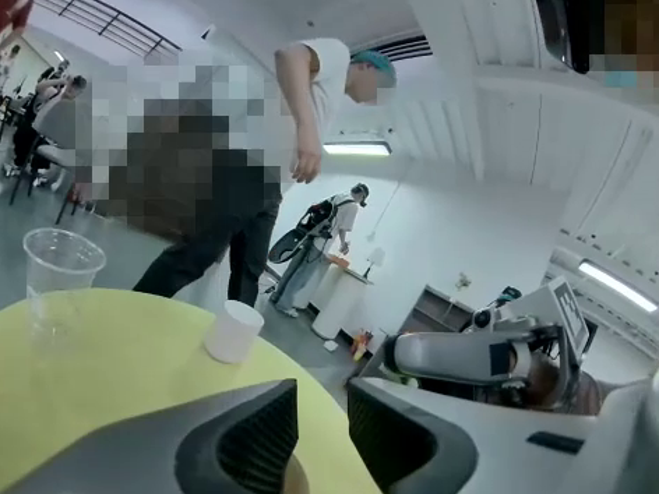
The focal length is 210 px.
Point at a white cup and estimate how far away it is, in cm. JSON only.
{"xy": [229, 339], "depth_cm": 34.1}
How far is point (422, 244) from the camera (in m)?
2.212
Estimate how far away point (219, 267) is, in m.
2.481
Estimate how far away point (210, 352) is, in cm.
34.2
